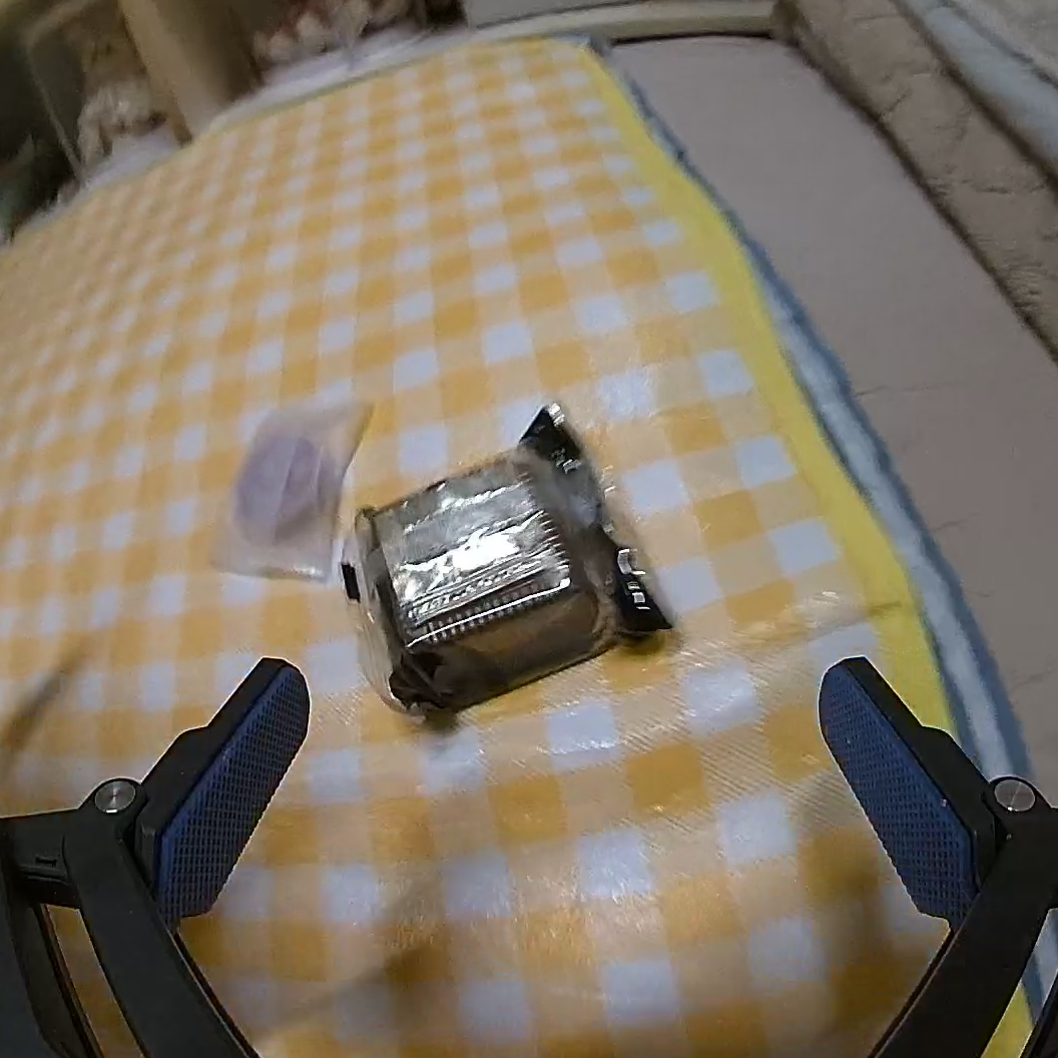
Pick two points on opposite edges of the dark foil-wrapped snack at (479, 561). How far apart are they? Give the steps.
Real size ≈ 6.6 cm
Opposite edges: (441, 479), (534, 678)
Size in pixels = √((534 - 441)² + (678 - 479)²) = 220 px
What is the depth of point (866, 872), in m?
0.128
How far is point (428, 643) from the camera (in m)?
0.160
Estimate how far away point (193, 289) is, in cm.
31.0
